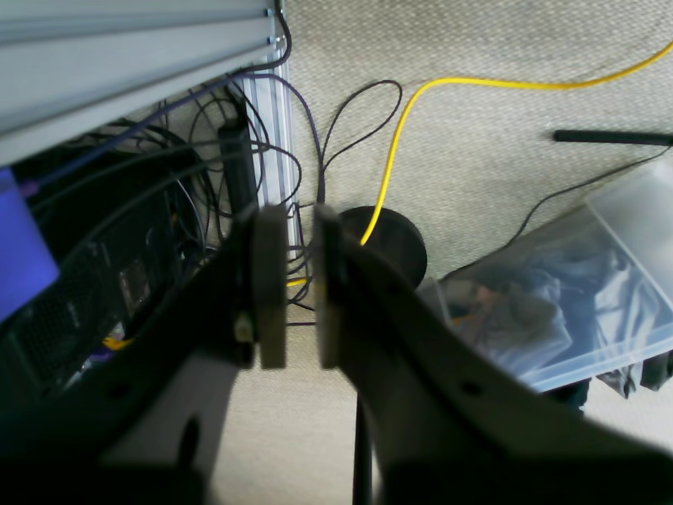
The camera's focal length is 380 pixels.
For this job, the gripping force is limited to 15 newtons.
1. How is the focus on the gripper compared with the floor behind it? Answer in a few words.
Gripper blurry, floor sharper
2. Distance of the carpet at <478, 64> from the lens?
587 mm
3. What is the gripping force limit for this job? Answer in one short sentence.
The gripping force limit is 15 newtons.
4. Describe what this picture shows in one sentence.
A dark gripper reaches over a pale carpet with a round black base, a yellow cable, tangled dark wires, a clear plastic bin holding fabric, and dark electronic equipment on the left.
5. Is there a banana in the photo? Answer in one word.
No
